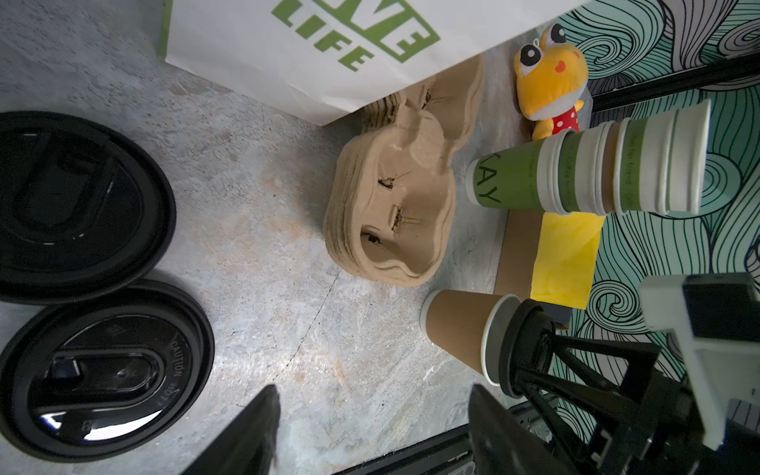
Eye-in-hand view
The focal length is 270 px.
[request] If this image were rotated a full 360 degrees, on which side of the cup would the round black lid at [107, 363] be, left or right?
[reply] left
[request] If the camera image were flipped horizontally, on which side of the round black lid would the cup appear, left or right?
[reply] left
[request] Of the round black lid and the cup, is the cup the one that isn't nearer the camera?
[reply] yes
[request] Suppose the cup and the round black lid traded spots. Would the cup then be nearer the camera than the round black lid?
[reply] yes
